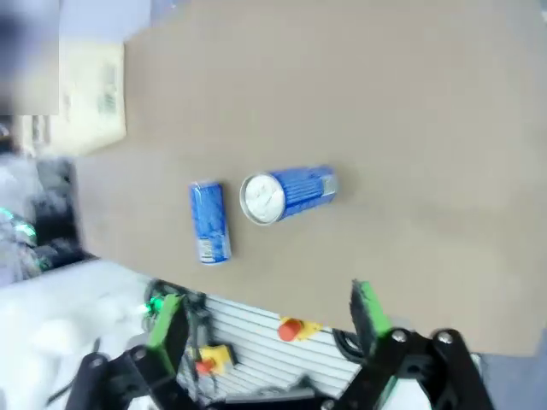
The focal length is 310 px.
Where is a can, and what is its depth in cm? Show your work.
Location: (209, 222)
Edges: (204, 183), (215, 263)
Apparent size = √((215 − 204)² + (263 − 183)²) = 81 px
Real size ≈ 12.8 cm
Depth = focal length × real size ÷ apparent size = 310 × 12.8 ÷ 81 = 49.0 cm
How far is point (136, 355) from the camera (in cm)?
9.3
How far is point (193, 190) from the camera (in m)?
0.484
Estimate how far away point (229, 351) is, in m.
0.761
